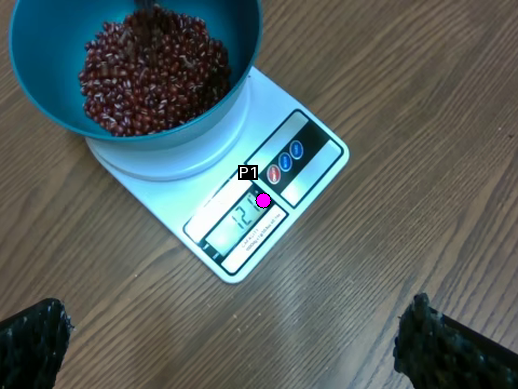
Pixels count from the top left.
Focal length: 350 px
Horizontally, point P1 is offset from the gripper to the right.
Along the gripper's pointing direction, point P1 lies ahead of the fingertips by eighteen centimetres.
